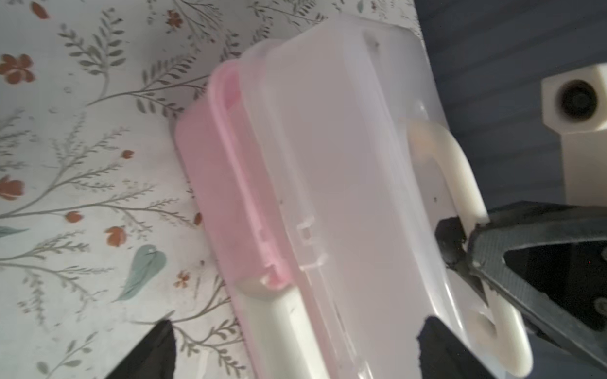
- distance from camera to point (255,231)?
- I'd say 15.7 cm.
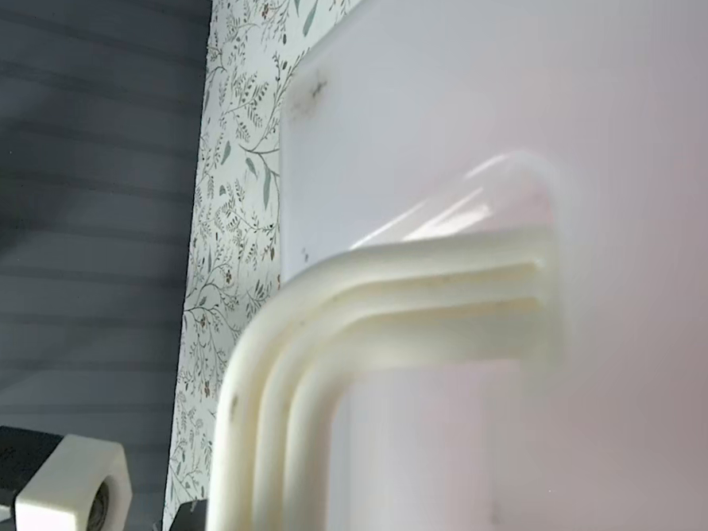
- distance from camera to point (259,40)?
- I'd say 52.5 cm.
